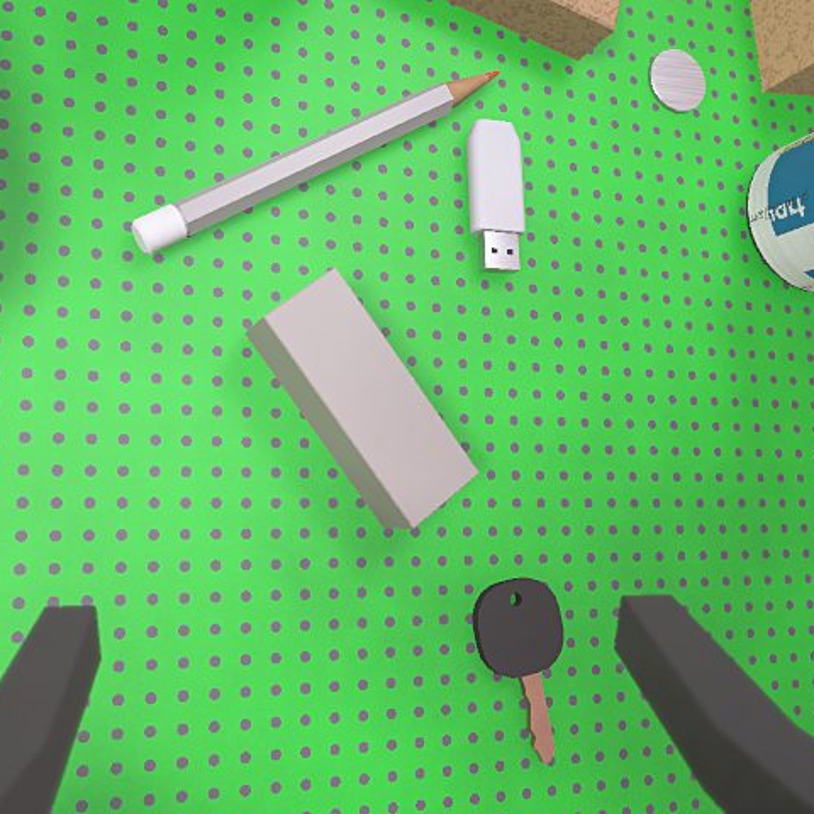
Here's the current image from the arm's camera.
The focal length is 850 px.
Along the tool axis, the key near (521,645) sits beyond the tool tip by 11.1 cm.
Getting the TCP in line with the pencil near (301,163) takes 0.5 cm to the left and 5.5 cm up.
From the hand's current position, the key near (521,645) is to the right.
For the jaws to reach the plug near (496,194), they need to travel 5.6 cm to the right, 4.5 cm up and 16.6 cm forward.
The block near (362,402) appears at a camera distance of 22.6 cm.
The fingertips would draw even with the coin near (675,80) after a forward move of 21.1 cm.
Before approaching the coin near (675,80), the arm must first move 12.7 cm to the right and 8.0 cm up.
